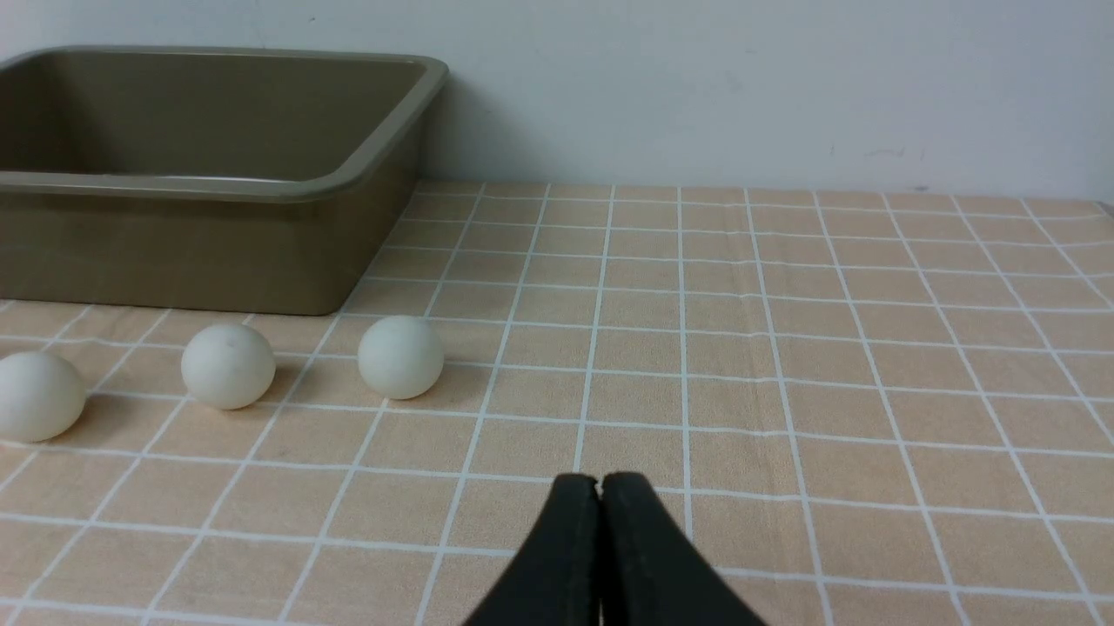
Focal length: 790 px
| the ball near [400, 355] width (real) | 3.9 cm |
